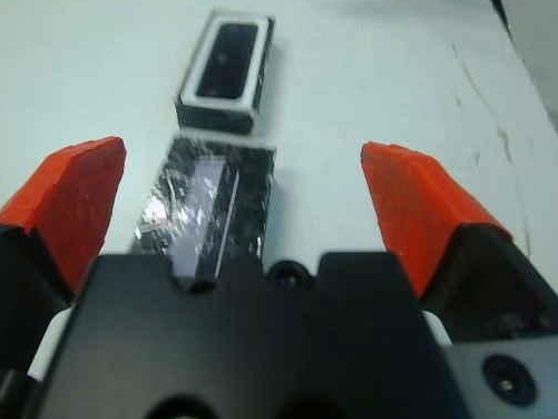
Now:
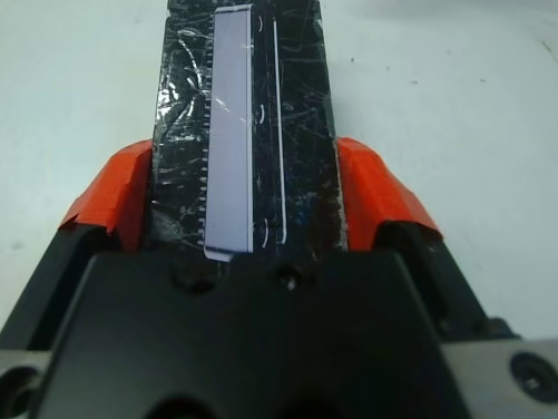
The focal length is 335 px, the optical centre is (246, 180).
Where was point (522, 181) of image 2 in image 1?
[394, 112]
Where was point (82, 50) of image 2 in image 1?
[161, 20]
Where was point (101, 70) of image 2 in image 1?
[170, 32]
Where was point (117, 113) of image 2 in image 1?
[175, 53]
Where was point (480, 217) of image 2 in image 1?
[358, 124]
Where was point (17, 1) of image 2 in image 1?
out of view
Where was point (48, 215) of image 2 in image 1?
[135, 91]
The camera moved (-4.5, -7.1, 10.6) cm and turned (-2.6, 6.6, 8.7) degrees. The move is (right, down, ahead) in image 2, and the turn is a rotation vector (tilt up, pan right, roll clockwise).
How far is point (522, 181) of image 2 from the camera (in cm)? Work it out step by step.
Match in image 1: (394, 112)
Lens distortion: small
Without the rotation = (394, 112) rotated by (2.6, -6.6, -8.7) degrees = (339, 81)
Shift in x = 339 - 522 = -183 px
Pixels from centre = 339 - 246 = 93 px
Depth = (focal length × move right - pixels from centre × move ahead) / shift = (335 × (-4.5) - 93 × 10.6) / (-183) = (-1507.5 - 985.8) / (-183) = -2493.3 / (-183) = 13.6 cm
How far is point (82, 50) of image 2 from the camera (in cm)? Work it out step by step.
Match in image 1: (161, 20)
Lens distortion: small
Without the rotation = (161, 20) rotated by (2.6, -6.6, -8.7) degrees = (90, 13)
Shift in y = 13 - 50 = -37 px
Pixels from centre = 13 - 180 = -167 px
Depth = (focal length × move down - pixels from centre × move ahead) / shift = (335 × (-7.1) - (-167) × 10.6) / (-37) = (-2378.5 - (-1770.2)) / (-37) = -608.3 / (-37) = 16.4 cm
